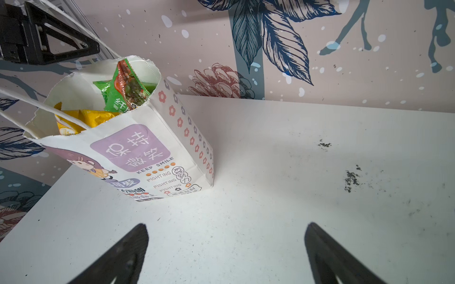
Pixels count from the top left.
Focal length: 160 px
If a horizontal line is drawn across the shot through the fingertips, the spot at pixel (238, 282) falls below it.
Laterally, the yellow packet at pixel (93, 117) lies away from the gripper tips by 20.4 cm left.
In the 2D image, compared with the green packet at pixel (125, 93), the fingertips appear lower.
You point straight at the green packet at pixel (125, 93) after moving 15.7 cm left and 3.9 cm up.
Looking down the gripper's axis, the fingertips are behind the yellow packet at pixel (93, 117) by 16.8 cm.
